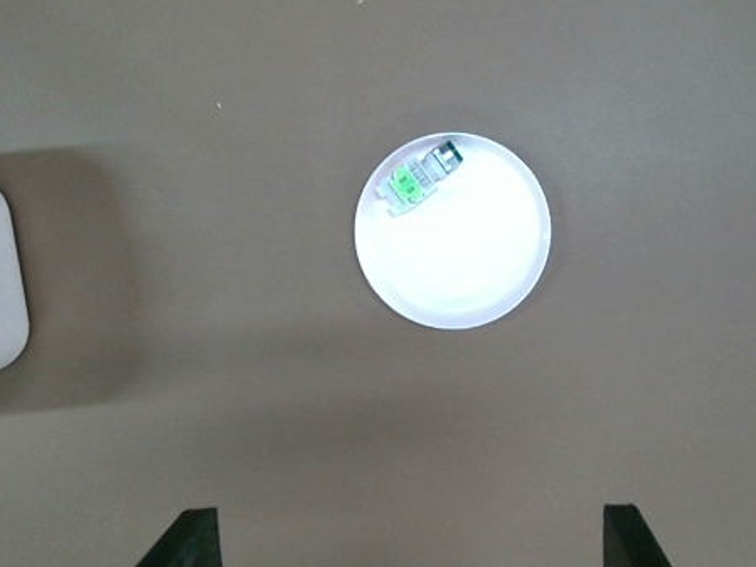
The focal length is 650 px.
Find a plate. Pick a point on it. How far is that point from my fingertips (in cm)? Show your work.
Where the fingertips would meet: at (412, 518), depth ≈ 16.4 cm
Plate: at (453, 263), depth ≈ 62.4 cm
Forward = object depth - fingertip depth = 62.4 - 16.4 = 46.0 cm
Right of the fingertips ≈ 0.9 cm
Down from the fingertips ≈ -7.7 cm
Distance = sqrt(forward^2 + right^2 + down^2) = sqrt(46.0^2 + 0.9^2 + (-7.7)^2) = 46.6 cm
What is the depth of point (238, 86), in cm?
62.1
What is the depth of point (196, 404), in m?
0.653
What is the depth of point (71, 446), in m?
0.662
